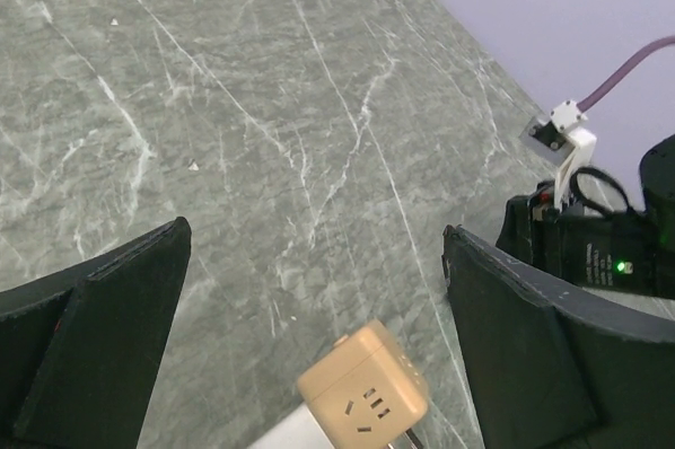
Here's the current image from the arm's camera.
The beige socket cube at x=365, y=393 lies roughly 14 centimetres from the fingertips.
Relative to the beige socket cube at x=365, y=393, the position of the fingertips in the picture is higher.
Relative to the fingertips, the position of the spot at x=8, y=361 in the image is lower.
